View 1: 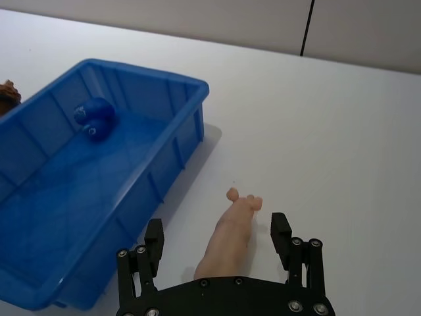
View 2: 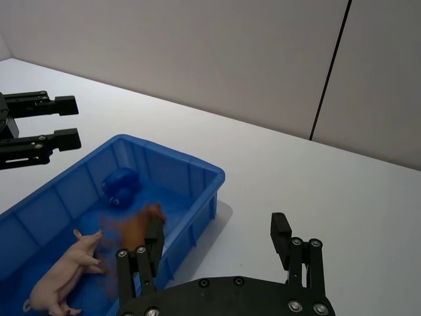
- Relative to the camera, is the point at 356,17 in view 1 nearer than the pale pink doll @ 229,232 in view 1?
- No.
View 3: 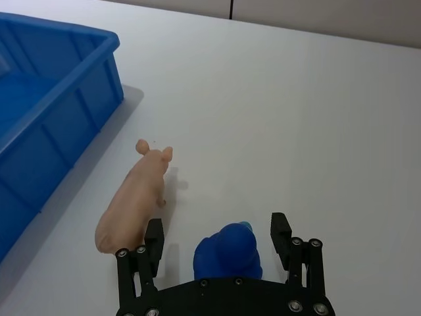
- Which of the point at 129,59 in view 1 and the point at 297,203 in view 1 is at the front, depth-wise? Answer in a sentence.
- Depth-wise, of the point at 129,59 in view 1 and the point at 297,203 in view 1, the nearer is the point at 297,203 in view 1.
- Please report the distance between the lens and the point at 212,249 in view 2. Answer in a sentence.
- Relative to the camera, the point at 212,249 in view 2 sits at a depth of 0.313m.
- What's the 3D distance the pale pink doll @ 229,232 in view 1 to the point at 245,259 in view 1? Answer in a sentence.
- The 3D distance between the pale pink doll @ 229,232 in view 1 and the point at 245,259 in view 1 comes to 0.050m.
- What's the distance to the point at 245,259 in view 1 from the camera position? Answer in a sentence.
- The distance from the camera to the point at 245,259 in view 1 is 0.226m.
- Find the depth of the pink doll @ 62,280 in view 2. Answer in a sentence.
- The estimated depth of the pink doll @ 62,280 in view 2 from the camera is 0.253m.
